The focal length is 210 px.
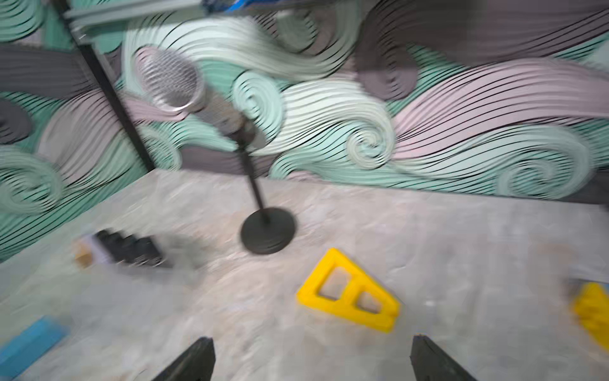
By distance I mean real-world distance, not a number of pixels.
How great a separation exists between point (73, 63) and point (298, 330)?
2.694 feet

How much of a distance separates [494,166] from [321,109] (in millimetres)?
371

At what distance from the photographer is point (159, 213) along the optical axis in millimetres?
447

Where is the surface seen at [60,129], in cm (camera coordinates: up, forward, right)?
(14.7, 57.5, -67.3)

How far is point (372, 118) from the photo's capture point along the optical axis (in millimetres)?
464

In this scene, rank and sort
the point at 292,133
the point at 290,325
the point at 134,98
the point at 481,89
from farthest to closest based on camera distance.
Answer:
1. the point at 134,98
2. the point at 292,133
3. the point at 481,89
4. the point at 290,325

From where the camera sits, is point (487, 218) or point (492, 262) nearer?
point (492, 262)

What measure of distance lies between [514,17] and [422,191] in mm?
286

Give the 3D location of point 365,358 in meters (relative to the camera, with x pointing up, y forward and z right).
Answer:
(-0.178, 0.239, 0.062)

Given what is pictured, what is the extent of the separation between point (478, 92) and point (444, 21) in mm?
133

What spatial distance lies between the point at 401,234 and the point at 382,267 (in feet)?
0.226

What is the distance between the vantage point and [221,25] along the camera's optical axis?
445mm

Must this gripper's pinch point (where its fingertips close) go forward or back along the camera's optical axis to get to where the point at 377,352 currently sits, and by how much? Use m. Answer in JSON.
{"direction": "forward", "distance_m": 0.147}

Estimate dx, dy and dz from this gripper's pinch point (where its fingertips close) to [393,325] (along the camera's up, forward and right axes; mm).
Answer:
(-104, 164, 101)

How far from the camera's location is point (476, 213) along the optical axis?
0.363 meters

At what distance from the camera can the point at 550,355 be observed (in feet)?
0.741

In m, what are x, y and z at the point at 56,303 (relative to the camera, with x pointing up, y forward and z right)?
(-0.161, 0.319, -0.379)

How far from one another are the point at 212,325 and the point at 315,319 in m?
0.135

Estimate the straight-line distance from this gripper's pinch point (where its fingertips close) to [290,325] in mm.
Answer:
209

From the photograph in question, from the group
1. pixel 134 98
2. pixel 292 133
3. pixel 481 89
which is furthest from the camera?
pixel 134 98

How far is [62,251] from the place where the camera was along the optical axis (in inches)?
15.34

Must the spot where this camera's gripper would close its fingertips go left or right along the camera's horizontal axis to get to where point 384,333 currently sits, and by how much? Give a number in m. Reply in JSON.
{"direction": "right", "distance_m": 0.088}

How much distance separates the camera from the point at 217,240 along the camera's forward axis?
0.377 meters

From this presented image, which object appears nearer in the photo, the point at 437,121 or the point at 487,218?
the point at 487,218

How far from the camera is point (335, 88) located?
45.4cm

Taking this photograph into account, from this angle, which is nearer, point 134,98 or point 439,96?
point 439,96

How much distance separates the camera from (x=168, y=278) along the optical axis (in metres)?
0.332
